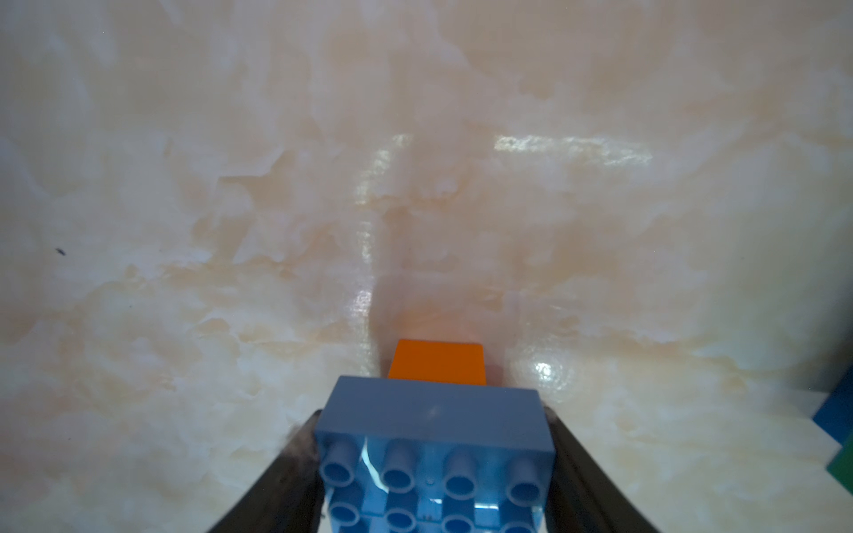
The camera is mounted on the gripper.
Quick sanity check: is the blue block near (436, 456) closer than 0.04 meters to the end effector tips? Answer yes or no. yes
